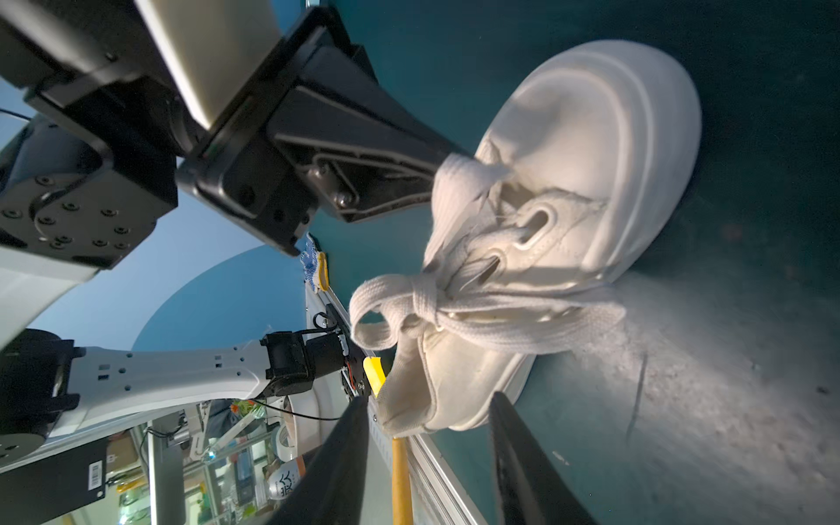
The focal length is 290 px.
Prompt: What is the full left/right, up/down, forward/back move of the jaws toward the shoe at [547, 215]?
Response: 56 millimeters to the right, then 38 millimeters up, then 58 millimeters forward.

